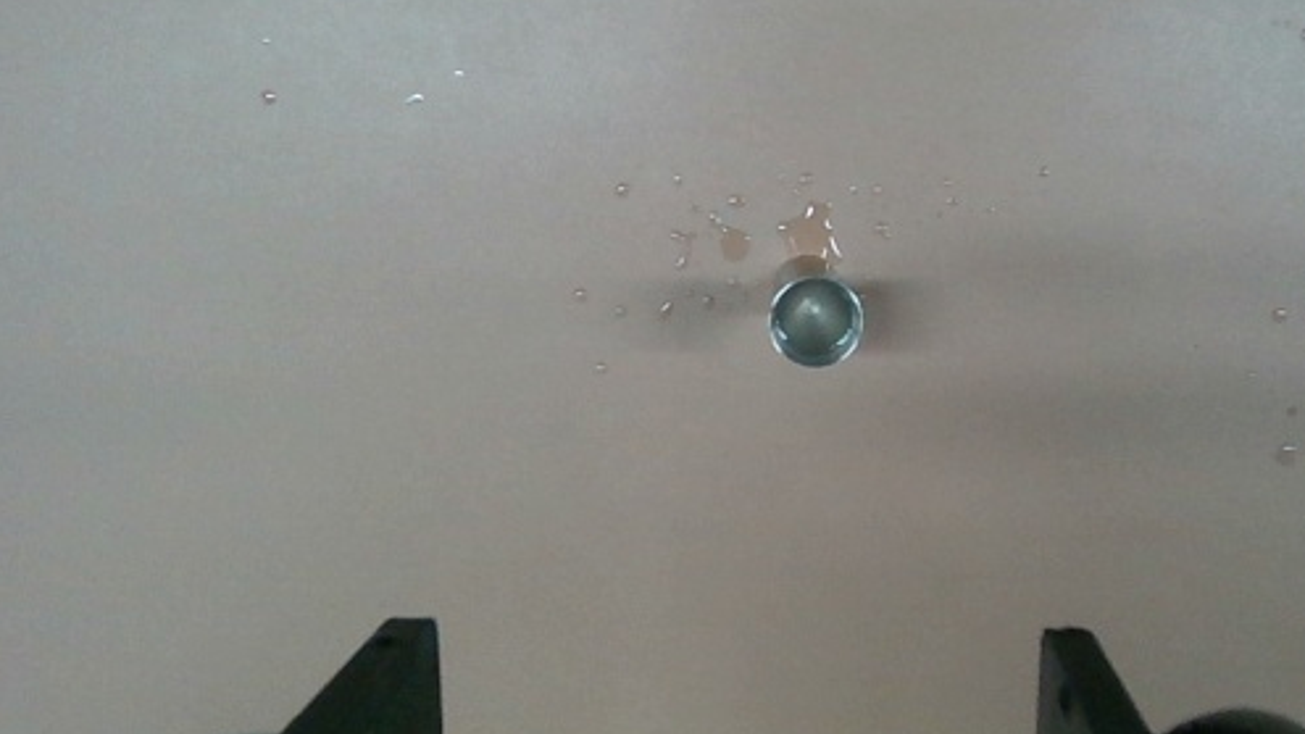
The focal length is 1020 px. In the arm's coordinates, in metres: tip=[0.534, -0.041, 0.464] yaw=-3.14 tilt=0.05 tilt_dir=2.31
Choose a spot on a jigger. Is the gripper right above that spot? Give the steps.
Jigger: pixel (816, 319)
Going straight down, the gripper lands at: (764, 300)
Gap right in the picture ≈ 0.027 m
Gap up in the picture ≈ 0.004 m
Picture right, in the arm's axes = (cos(yaw), sin(yaw)) = (cos(-3.14), sin(-3.14)) = (-1.000, -0.002)
Picture up, in the arm's axes = (-sin(yaw), cos(yaw)) = (0.002, -1.000)
Move = gap right * picture right + gap up * picture up = 0.027 * (-1.000, -0.002) + 0.004 * (0.002, -1.000) = (-0.027, -0.004) m
Goal = tip + move = (0.534, -0.041) + (-0.027, -0.004) = (0.507, -0.045) m
Distance to move = sqrt((-0.027)^2 + (-0.004)^2) = 0.027 m
Lined up (within 0.02 m)? 0.027 >= 0.02, so no
